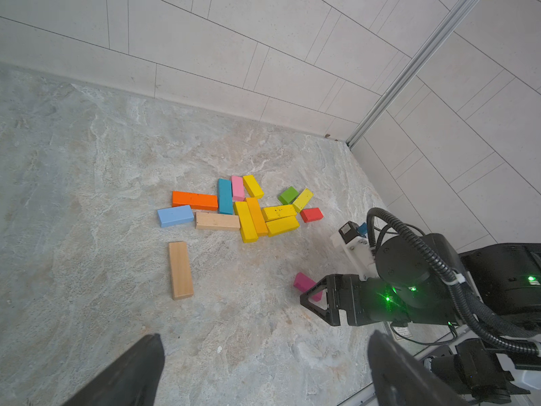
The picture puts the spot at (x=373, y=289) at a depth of 0.309 meters.
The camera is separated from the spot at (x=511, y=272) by 0.220 meters.
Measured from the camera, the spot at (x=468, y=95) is 0.690 meters away.
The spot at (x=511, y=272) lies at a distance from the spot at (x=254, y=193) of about 0.418 meters.
